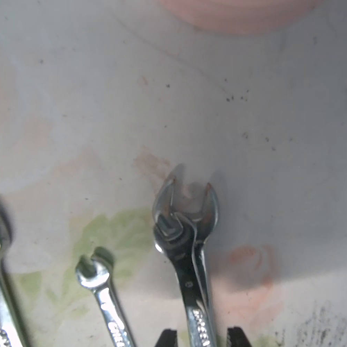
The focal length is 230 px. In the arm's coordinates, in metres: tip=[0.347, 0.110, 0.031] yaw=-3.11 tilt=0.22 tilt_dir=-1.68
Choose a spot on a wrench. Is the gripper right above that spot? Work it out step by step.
Wrench: at (185, 270)
Where the gripper would land: (195, 312)
Error right in the image ≈ -0.004 m
Error up in the image ≈ 0.020 m
Image right, in the arm's axes = (cos(yaw), sin(yaw)) = (cos(-3.11), sin(-3.11)) = (-1.000, -0.032)
Image up, in the arm's axes = (-sin(yaw), cos(yaw)) = (0.032, -1.000)
Move = error right * image right + error up * image up = -0.004 * (-1.000, -0.032) + 0.020 * (0.032, -1.000) = (0.005, -0.020) m
Target = tip + move = (0.347, 0.110) + (0.005, -0.020) = (0.352, 0.090) m
Distance to move = sqrt(0.005^2 + (-0.020)^2) = 0.021 m
Lined up (within 0.02 m)? 0.021 >= 0.02, so no
